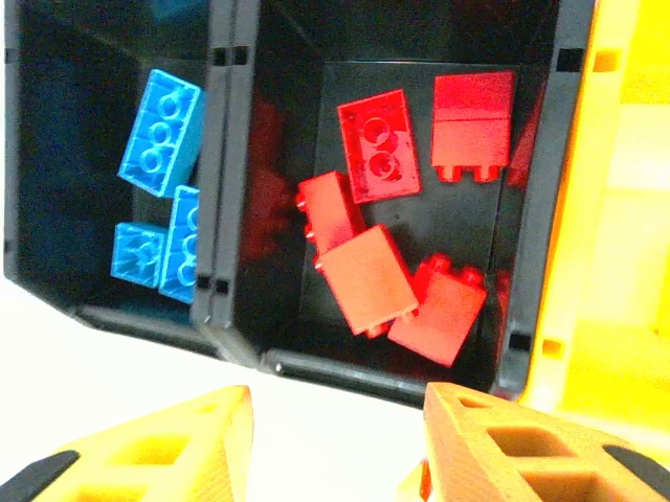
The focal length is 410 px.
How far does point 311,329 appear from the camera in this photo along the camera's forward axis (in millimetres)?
225

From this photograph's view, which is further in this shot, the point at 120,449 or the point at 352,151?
the point at 352,151

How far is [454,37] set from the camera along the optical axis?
0.569ft

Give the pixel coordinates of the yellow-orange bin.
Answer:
(628, 209)

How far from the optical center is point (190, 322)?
22.1 cm

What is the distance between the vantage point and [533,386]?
13.4 centimetres

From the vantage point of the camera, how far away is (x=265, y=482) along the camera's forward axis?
0.860 feet

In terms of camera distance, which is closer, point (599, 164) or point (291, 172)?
point (599, 164)

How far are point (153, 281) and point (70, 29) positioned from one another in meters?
0.139

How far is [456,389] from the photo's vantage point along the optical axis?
0.280 feet

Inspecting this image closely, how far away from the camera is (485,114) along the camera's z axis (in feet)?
0.564

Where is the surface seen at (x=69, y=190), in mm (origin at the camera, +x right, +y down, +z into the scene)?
(-142, -34, 223)

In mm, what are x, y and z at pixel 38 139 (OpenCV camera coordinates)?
(-145, -56, 202)

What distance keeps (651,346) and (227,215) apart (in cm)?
20.0

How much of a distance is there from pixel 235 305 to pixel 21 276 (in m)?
0.123

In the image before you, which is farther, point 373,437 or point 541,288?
point 373,437

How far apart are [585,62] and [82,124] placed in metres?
0.236

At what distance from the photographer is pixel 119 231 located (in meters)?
0.242
